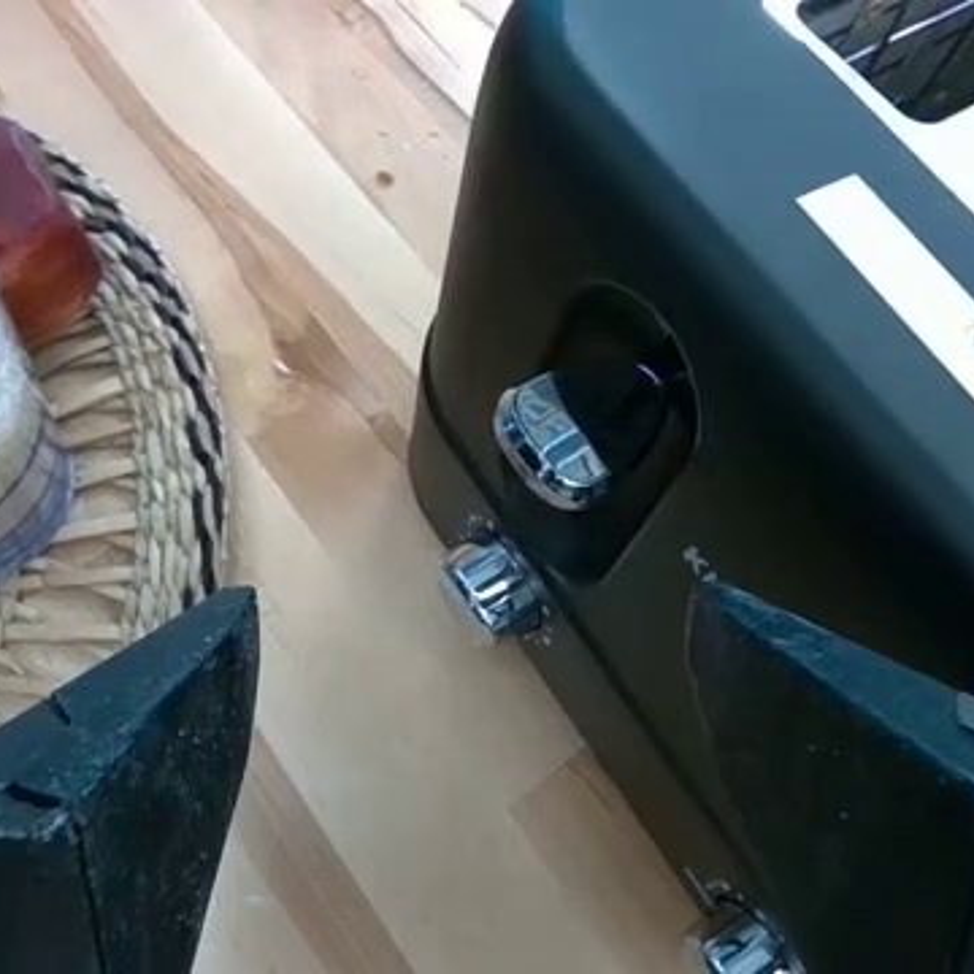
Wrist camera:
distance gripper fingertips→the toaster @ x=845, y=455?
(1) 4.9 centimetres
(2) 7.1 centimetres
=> (1)
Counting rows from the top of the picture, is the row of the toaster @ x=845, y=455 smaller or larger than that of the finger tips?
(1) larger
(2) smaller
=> (2)
